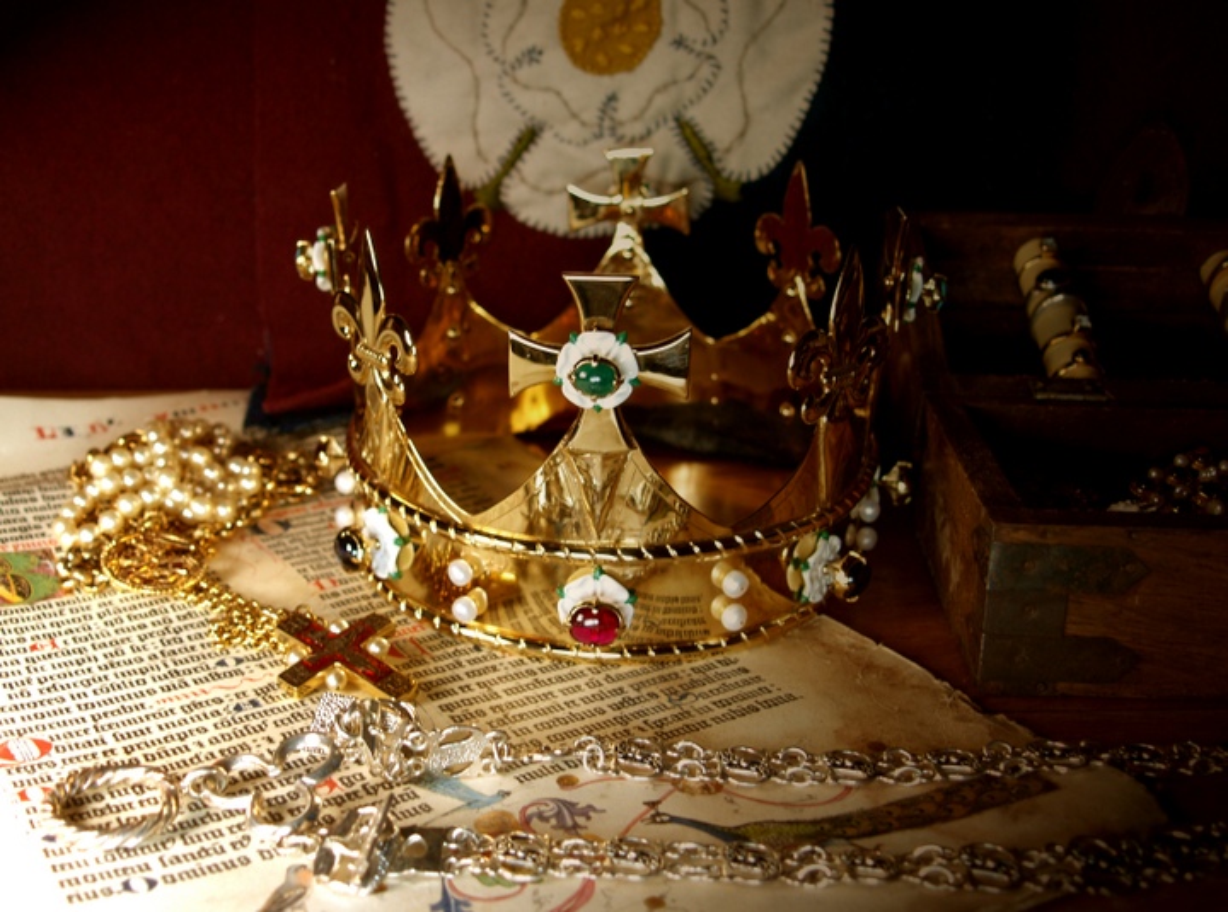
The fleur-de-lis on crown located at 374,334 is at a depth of 645 millimeters.
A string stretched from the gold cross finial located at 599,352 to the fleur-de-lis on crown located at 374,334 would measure 92 millimeters.
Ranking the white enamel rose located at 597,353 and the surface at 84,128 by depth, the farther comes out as the surface at 84,128.
